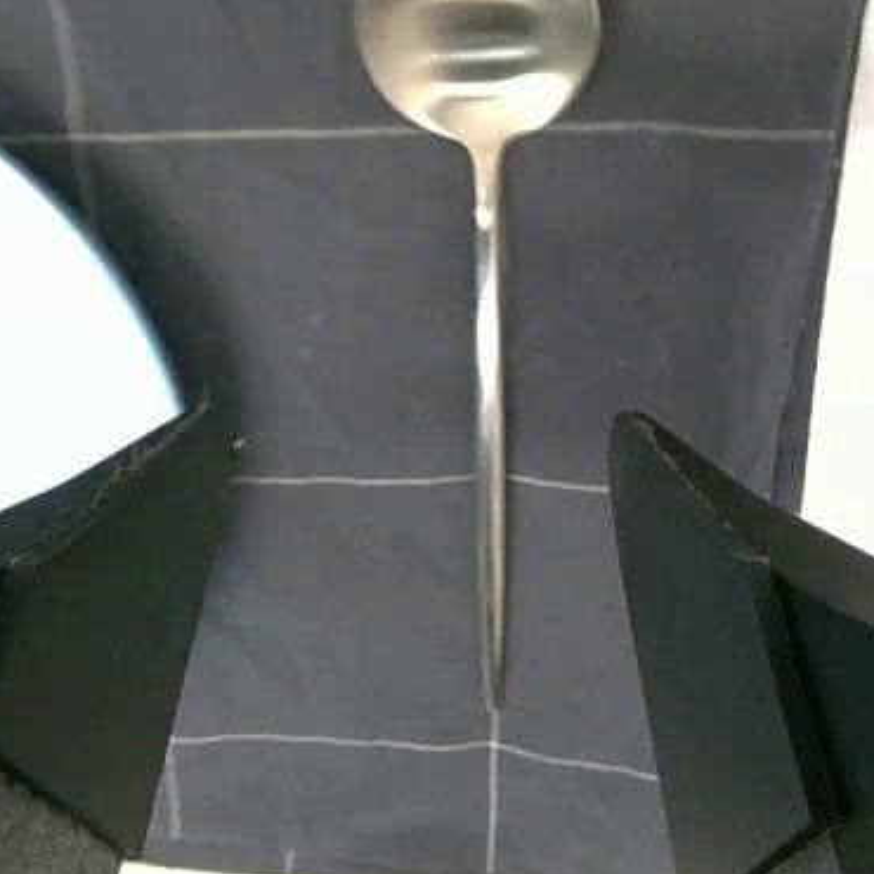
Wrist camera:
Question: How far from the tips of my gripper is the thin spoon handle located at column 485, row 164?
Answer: Estimated at 0.078 meters.

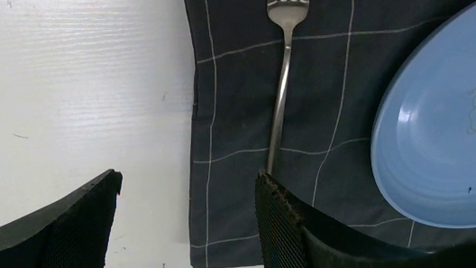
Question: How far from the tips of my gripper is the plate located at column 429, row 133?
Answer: Estimated at 0.223 meters.

